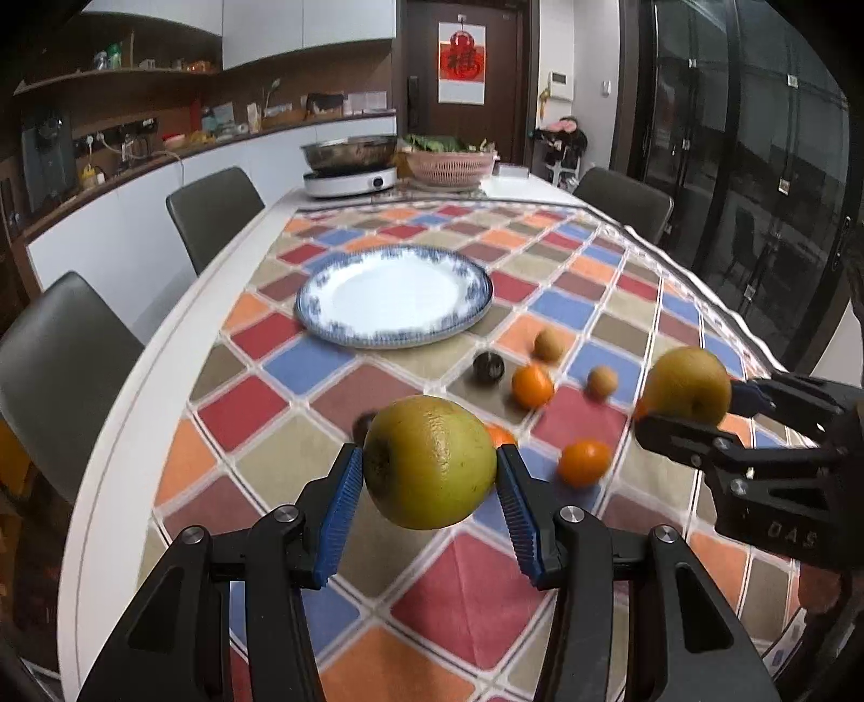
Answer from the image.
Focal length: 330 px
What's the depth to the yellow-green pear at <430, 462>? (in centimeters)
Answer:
9.4 centimeters.
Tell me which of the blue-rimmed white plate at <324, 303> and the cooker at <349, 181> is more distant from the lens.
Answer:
The cooker.
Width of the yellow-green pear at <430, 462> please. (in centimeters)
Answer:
4.4 centimeters.
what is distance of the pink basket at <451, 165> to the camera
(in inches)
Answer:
25.9 inches.
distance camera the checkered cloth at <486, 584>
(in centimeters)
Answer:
15.1 centimeters.
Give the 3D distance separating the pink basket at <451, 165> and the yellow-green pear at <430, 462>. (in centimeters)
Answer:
74.9 centimeters.
